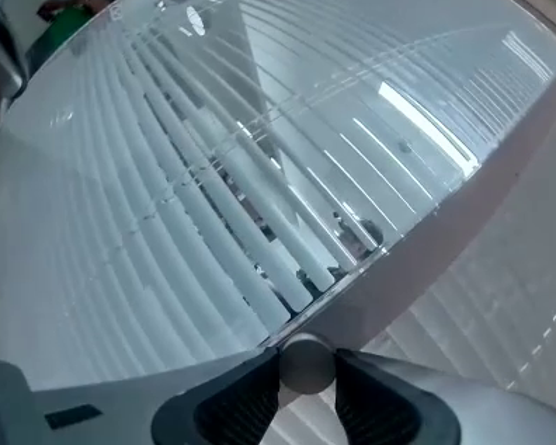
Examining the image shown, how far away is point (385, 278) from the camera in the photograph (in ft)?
0.333

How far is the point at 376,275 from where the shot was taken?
103mm

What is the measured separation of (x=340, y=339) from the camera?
9.7 cm

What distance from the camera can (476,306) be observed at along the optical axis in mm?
92

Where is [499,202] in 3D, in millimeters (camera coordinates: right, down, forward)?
(149, -18, 100)

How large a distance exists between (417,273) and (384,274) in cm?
2.0

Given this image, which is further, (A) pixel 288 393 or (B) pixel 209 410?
(A) pixel 288 393

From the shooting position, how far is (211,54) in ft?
0.701

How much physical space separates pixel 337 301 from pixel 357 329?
0.018 metres

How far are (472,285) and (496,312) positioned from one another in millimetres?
30

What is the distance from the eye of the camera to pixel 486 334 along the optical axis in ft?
0.283

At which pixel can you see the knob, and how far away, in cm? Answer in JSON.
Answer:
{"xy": [305, 367], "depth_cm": 9.6}

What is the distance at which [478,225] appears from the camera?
0.325ft

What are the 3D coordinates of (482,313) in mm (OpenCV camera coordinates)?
(127, 55, 90)

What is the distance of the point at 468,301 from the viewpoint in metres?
0.094

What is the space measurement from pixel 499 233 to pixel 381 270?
0.096m
